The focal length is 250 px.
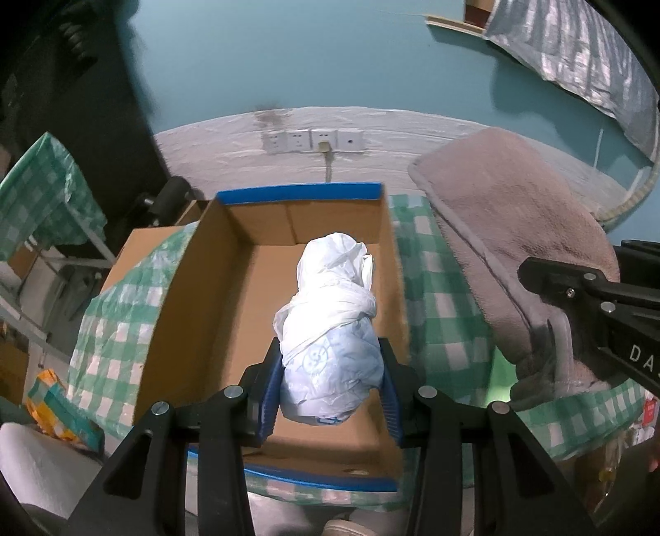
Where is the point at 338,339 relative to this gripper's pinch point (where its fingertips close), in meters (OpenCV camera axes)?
(0.004, -0.012, -0.038)

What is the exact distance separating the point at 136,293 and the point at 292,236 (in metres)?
0.302

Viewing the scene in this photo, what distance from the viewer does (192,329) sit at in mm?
263

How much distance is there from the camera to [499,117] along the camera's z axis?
1.738 ft

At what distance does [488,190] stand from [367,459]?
10.68 inches

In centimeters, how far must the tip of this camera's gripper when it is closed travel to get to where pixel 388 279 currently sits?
15.0

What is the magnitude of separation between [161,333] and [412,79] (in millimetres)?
798

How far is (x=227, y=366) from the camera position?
288mm

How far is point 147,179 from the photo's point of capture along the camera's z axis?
0.780m

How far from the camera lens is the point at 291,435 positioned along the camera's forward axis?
24.2cm

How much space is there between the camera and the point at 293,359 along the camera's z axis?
3.71 inches

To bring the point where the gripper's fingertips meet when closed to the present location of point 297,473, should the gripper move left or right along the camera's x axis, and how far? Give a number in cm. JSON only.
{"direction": "left", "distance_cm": 2.2}

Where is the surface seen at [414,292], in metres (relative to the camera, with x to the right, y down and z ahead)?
(0.112, 0.018, 0.319)

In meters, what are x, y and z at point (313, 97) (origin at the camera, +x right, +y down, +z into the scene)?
(-0.045, -0.546, 0.620)

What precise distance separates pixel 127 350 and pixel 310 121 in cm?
77.7

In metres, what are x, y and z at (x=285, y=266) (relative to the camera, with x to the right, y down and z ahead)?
(-0.064, -0.017, 0.368)

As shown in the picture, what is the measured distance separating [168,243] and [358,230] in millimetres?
339

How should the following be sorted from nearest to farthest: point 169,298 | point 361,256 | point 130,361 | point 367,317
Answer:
1. point 367,317
2. point 361,256
3. point 169,298
4. point 130,361

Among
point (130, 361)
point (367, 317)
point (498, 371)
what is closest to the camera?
point (367, 317)

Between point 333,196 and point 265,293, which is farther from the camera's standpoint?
point 265,293

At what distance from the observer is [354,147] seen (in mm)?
750

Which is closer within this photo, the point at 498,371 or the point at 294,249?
the point at 498,371

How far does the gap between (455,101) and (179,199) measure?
3.419 feet

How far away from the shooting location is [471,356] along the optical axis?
0.270 meters

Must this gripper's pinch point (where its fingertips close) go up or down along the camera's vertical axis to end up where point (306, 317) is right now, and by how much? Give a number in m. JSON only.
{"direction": "up", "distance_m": 0.019}

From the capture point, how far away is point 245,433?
0.063 metres

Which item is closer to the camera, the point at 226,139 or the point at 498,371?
the point at 498,371
